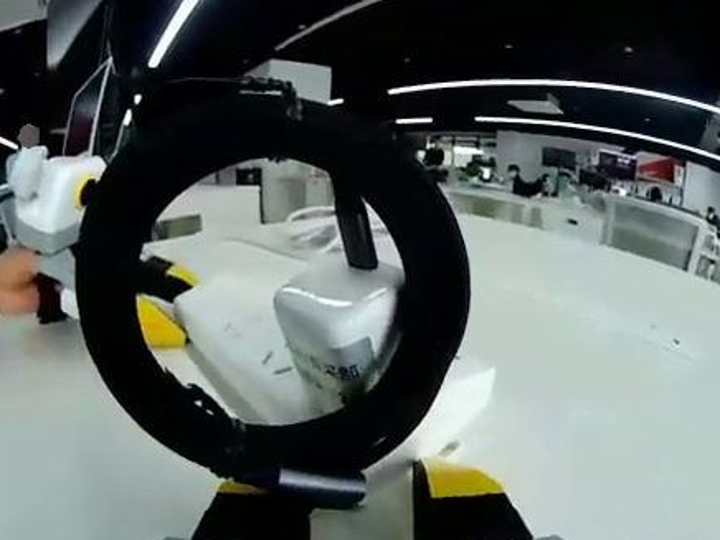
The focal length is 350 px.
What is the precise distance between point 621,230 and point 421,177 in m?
1.458

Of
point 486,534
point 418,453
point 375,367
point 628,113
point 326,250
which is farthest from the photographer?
point 628,113

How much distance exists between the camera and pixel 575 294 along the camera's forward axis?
0.338 m

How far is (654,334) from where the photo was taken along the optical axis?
0.800 feet

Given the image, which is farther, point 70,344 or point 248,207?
point 248,207

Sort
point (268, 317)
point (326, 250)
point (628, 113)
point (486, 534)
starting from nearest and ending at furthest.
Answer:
1. point (486, 534)
2. point (268, 317)
3. point (326, 250)
4. point (628, 113)

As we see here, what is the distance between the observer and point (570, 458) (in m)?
0.124

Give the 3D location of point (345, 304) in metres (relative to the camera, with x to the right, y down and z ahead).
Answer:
(-0.004, 0.009, 0.089)

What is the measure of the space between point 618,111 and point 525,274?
541.4 cm

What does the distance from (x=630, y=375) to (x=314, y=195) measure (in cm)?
396.2

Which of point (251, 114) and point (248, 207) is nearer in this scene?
point (251, 114)

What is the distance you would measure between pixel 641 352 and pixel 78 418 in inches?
15.60

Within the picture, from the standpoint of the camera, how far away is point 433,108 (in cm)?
466.2

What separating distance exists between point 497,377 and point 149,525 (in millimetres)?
198

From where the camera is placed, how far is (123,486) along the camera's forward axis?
3.86 inches

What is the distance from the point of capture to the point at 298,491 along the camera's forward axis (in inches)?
2.74

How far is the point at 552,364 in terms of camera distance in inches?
8.06

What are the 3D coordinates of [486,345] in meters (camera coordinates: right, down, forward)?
(0.089, 0.052, 0.231)

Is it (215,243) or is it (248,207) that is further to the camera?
(248,207)

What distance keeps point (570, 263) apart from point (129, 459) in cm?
58.7

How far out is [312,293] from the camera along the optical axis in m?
0.097

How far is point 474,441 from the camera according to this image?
14.0 centimetres

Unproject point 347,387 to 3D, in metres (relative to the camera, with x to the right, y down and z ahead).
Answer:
(-0.003, 0.032, 0.093)
